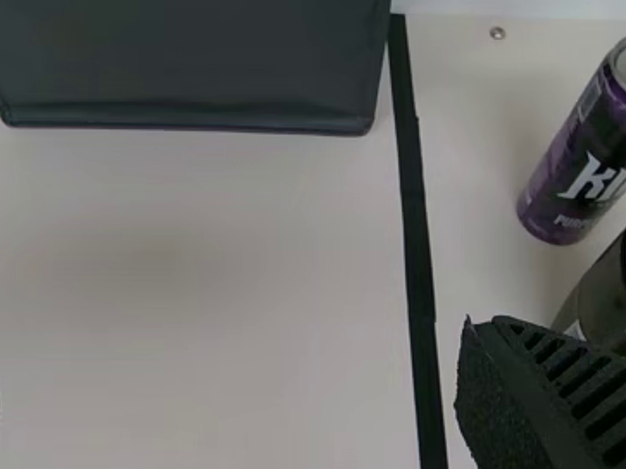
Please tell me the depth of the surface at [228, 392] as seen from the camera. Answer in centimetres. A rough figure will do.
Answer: 44 centimetres
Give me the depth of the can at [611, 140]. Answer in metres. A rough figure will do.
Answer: 0.41 metres
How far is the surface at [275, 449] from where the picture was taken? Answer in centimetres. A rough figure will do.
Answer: 42 centimetres
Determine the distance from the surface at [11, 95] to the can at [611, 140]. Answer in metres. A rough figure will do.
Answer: 0.41 metres
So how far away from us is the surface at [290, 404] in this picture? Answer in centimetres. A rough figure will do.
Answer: 44 centimetres
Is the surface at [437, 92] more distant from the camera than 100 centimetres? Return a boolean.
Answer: False
